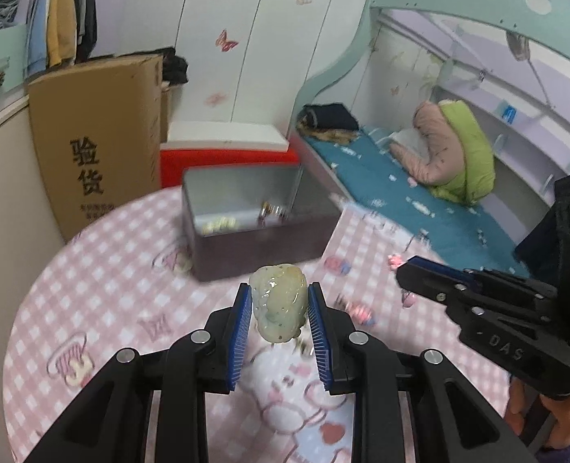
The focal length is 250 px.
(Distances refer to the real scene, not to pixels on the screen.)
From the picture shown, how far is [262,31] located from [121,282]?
146.2 cm

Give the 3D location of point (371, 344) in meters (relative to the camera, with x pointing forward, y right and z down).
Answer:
(0.075, 0.029, 0.038)

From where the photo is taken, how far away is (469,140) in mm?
1119

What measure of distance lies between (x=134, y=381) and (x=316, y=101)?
1.71m

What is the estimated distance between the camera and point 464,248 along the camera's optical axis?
94.8 cm

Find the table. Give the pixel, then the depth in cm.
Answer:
(89, 280), 19.0 cm

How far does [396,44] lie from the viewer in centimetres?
127.5

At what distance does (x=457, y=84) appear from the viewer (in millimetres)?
1411

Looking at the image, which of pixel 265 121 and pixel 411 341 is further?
pixel 265 121

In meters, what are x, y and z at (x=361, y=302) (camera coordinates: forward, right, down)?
(0.254, 0.082, 0.076)

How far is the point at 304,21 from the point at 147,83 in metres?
1.07

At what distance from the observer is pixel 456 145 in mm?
1133

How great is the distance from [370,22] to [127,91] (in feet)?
4.87

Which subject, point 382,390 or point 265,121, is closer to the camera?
point 382,390

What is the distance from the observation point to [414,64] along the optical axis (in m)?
1.41

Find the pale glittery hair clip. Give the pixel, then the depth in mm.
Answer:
(279, 305), 118 mm

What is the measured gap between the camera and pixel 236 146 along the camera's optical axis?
4.042ft

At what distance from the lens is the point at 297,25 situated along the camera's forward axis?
1093 mm

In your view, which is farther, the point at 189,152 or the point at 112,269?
the point at 189,152
